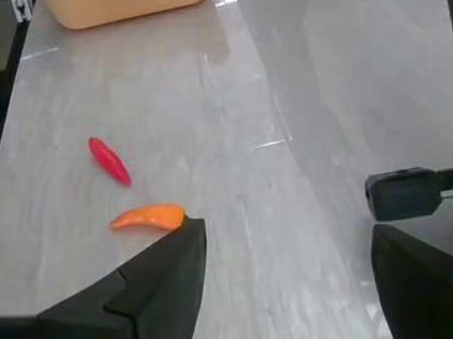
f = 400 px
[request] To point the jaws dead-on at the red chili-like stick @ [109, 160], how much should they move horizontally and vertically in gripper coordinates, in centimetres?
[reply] 12.7cm left; 4.8cm down
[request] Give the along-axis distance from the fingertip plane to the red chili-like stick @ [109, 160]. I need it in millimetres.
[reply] 202mm
